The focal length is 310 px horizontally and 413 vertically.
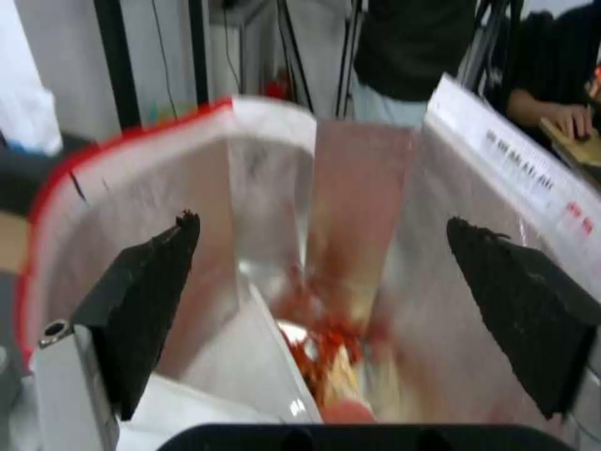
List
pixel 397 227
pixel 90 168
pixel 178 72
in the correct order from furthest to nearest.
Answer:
pixel 178 72 → pixel 397 227 → pixel 90 168

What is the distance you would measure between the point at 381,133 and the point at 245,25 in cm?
163.1

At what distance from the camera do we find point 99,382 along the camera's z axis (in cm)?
6.9

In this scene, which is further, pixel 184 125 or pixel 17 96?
pixel 17 96

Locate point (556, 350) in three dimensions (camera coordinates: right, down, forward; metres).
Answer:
(0.068, 0.025, 0.080)

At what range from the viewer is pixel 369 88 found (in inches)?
37.79

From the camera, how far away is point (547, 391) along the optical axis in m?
0.083

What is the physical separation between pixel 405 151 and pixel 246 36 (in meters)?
1.651

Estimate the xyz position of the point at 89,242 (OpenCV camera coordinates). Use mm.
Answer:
(-158, 10, 224)

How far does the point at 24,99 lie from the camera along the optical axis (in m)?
0.658

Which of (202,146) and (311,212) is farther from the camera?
(311,212)

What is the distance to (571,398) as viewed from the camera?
78 mm

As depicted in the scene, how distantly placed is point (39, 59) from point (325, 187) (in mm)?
713

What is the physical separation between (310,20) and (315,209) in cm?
272.8

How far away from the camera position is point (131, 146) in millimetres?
244

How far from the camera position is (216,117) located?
289 millimetres

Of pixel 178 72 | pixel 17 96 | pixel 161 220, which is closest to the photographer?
pixel 161 220

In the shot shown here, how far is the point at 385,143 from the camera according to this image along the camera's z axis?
0.301 m

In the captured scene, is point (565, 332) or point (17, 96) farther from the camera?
point (17, 96)

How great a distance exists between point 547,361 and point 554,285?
0.016m

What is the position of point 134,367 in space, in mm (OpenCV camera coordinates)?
(-43, 28, 78)

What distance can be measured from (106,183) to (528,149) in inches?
12.63

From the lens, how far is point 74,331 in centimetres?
6.8
